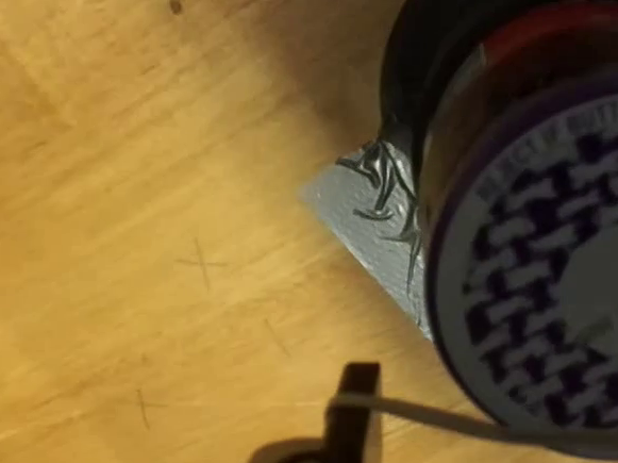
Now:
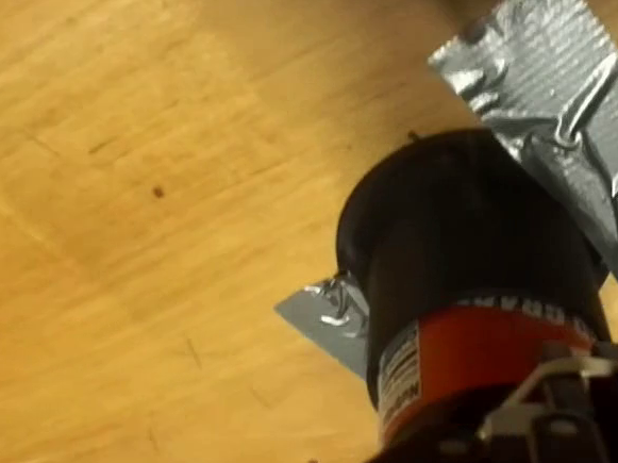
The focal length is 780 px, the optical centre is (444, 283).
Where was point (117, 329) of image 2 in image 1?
[113, 219]
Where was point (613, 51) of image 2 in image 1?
out of view
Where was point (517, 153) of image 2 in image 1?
out of view
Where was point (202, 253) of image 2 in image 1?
[221, 101]
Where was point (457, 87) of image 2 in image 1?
out of view
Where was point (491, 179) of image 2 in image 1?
out of view
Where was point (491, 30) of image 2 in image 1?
out of view
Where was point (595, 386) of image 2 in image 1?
on the gripper
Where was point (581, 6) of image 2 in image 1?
out of view
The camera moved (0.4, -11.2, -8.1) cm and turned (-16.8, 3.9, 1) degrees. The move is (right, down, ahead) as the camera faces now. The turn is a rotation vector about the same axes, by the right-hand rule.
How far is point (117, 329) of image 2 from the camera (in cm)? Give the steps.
Match in image 1: (113, 219)
Lens distortion: small
Corrected for the turn = (113, 219) rotated by (16.8, -3.9, -1) degrees = (18, -24)
Shift in y = -24 - 329 = -353 px
Pixels from centre = -24 - 283 = -307 px
Depth = (focal length · move down - pixels from centre · move ahead) / shift = (780 · (-11.2) - (-307) · (-8.1)) / (-353) = (-8736 - 2486.7) / (-353) = -11222.7 / (-353) = 31.8 cm
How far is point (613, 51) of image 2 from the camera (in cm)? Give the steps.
Match in image 1: out of view, so can't triangulate
Estimated depth ≈ 24.4 cm
